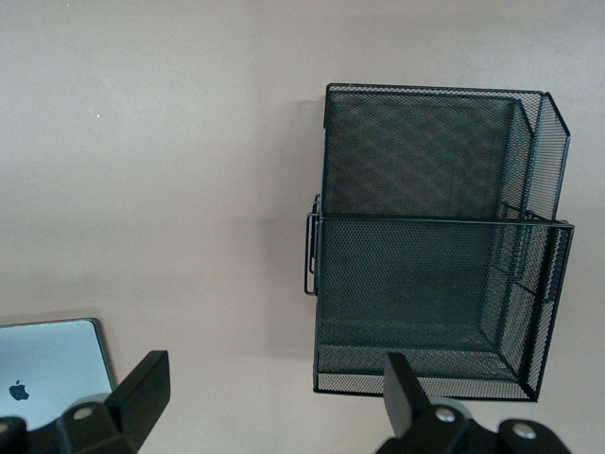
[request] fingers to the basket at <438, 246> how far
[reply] 39.8cm.
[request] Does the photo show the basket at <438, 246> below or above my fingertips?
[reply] Above.
